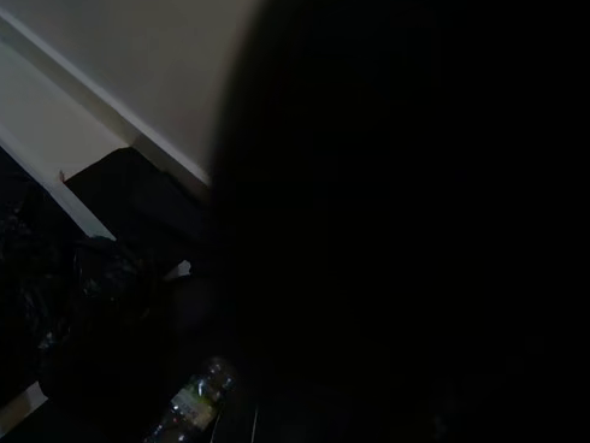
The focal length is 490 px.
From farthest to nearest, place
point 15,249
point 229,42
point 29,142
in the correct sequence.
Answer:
point 29,142 > point 15,249 > point 229,42

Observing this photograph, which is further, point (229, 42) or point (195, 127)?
point (195, 127)

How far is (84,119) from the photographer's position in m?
0.984

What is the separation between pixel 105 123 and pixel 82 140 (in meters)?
0.054

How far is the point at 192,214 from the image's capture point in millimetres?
836

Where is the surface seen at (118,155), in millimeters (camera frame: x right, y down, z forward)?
(-334, -124, 929)

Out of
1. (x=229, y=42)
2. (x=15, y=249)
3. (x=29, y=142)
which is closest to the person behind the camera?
(x=229, y=42)

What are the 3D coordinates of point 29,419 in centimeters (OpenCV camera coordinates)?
(-35.9, 26.8, 65.6)

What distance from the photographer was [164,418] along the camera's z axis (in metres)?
0.647

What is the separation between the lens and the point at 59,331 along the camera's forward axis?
0.597 m

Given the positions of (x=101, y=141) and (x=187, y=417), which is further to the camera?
(x=101, y=141)

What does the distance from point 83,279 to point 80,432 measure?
206mm

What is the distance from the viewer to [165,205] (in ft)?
2.783

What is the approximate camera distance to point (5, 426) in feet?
2.126

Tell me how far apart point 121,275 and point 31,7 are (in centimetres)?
54.6

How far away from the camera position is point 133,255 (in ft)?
2.446

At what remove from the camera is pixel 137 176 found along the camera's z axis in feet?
2.957

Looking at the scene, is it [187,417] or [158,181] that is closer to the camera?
[187,417]

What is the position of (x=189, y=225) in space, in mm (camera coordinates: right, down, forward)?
(-178, 7, 825)

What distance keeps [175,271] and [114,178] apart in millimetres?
230

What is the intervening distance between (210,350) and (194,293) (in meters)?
0.095

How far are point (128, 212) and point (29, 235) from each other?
0.165 metres

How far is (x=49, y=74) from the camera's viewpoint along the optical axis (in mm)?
1012
